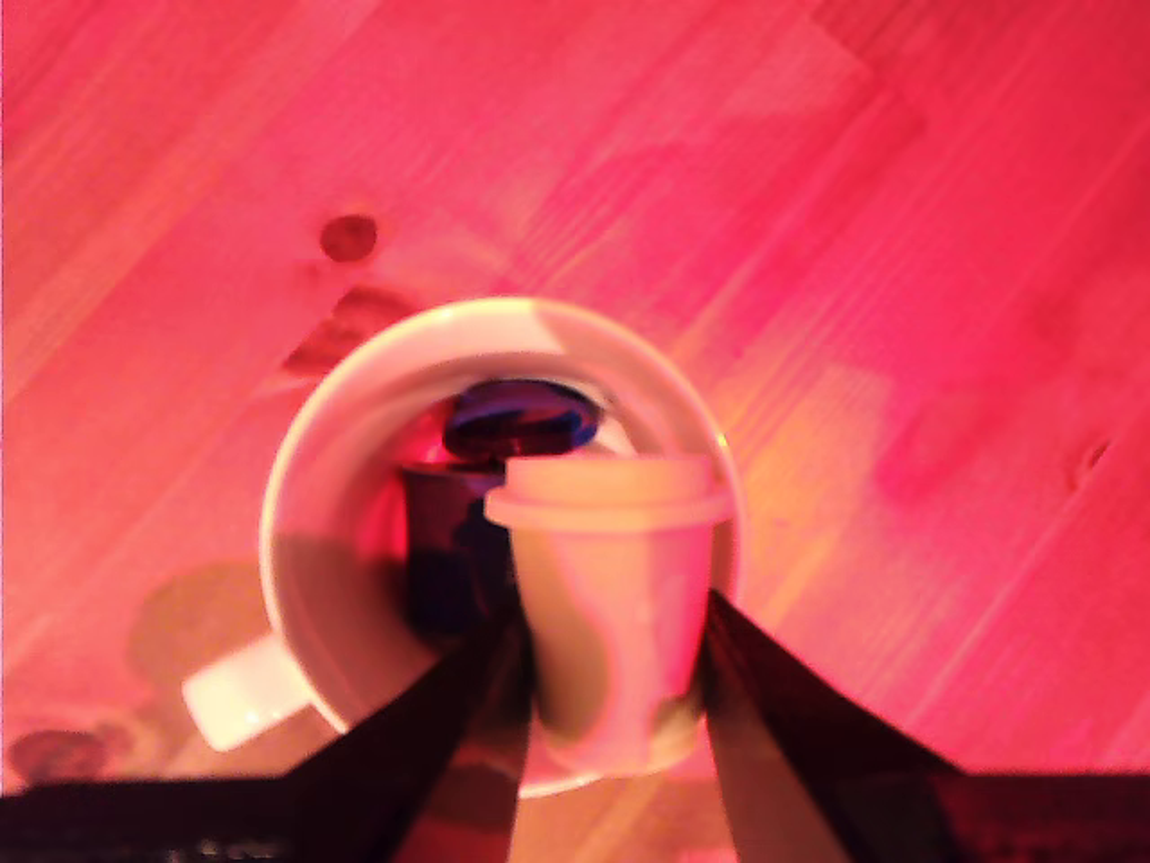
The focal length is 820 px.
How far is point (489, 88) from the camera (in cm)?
22.3
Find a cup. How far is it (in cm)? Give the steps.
Location: (613, 534)
Opposite edges: (608, 457), (608, 774)
Span in pixels = 774 - 457 = 317 px
Physical span ≈ 4.3 cm
Distance = focal length · physical span / span in pixels = 820 · 4.3 / 317 = 11.1 cm
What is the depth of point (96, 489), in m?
0.21
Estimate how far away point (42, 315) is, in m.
0.21
